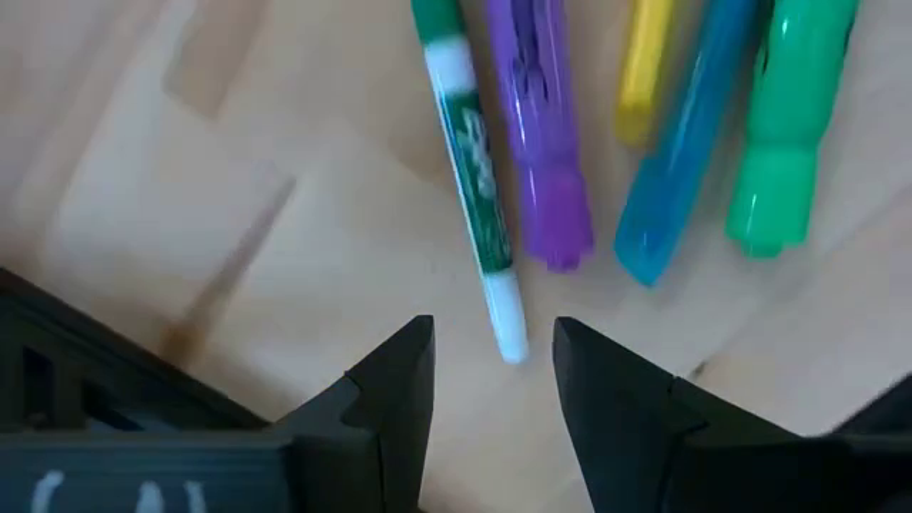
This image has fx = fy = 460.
answer left or right: which way must the green marker seen at 805,44 move to be horizontally centred in the image?
Left
To get to the green marker seen at 805,44, must the yellow marker seen at 637,93 move right or left in the picture?
Right
To bring the green marker seen at 805,44 to the purple marker seen at 567,240, should the robot move it toward the left or the right side of the image?
Left
To get to the purple marker seen at 567,240, what vertical direction in the photo does the green marker seen at 805,44 need to move in?
Down
Would the fingertips end up beyond the yellow marker seen at 637,93 if the gripper moved forward exactly 2 inches? Return a boolean.
True
